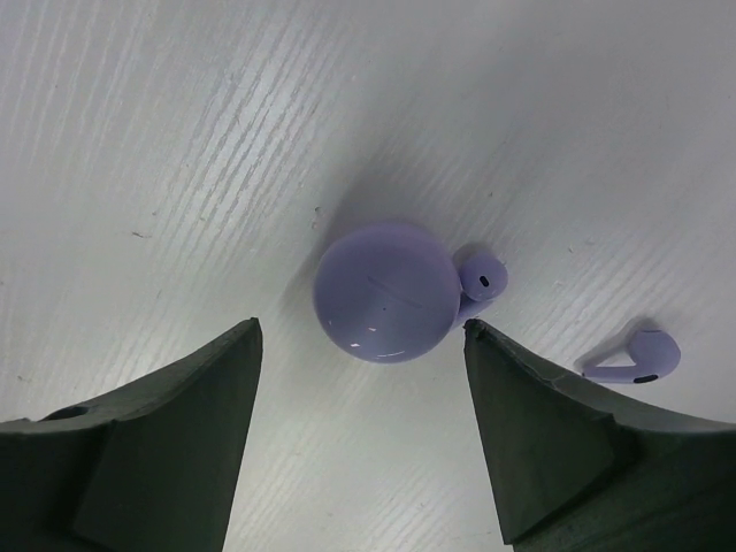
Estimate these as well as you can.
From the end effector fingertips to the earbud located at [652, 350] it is 10 centimeters.
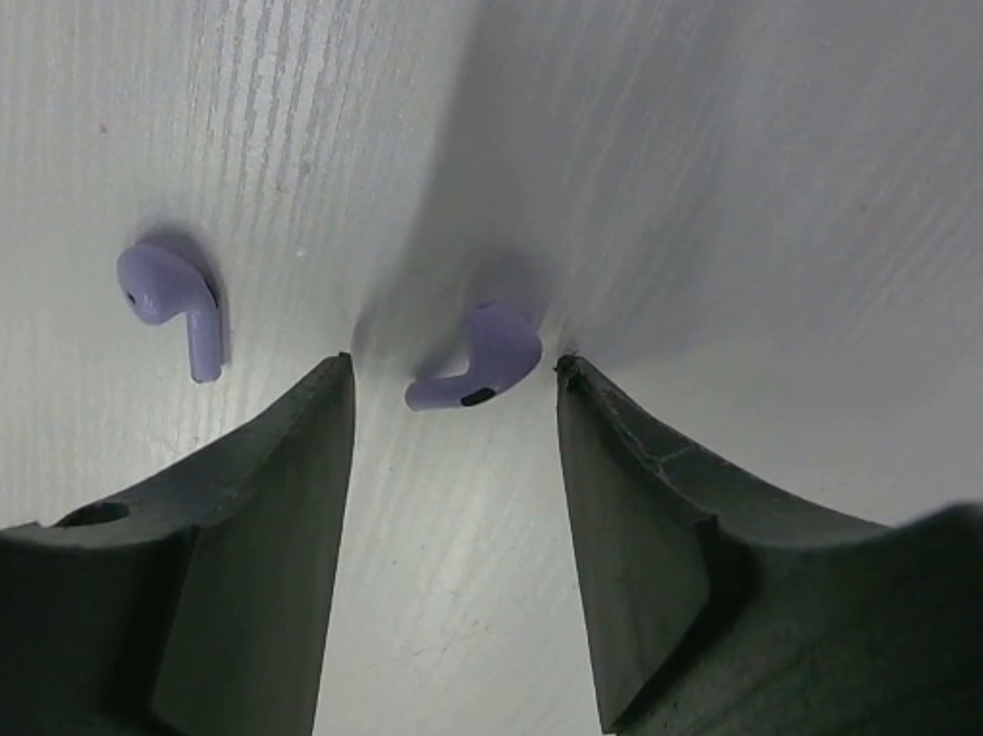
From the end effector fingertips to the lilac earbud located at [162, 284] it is 6 centimeters.
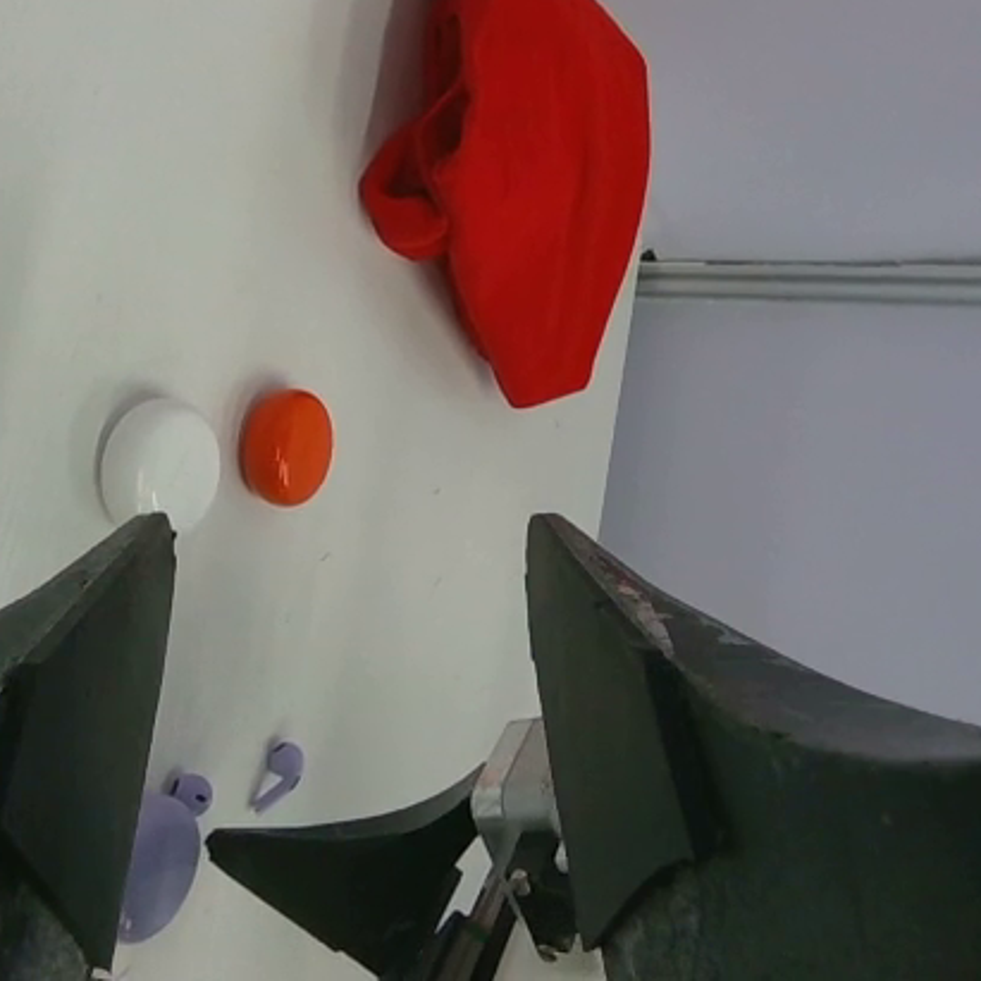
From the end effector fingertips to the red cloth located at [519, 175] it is 34 centimeters.
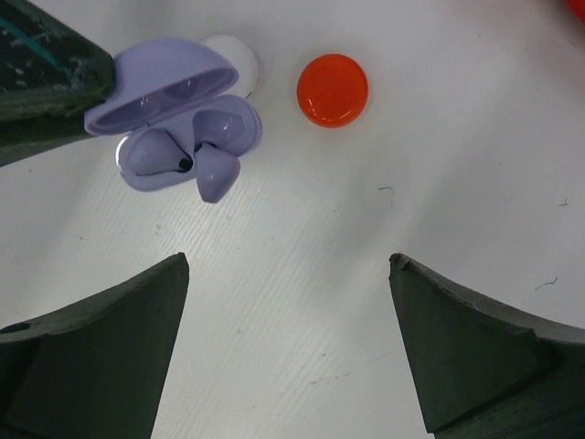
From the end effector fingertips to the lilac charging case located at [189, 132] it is 7 centimeters.
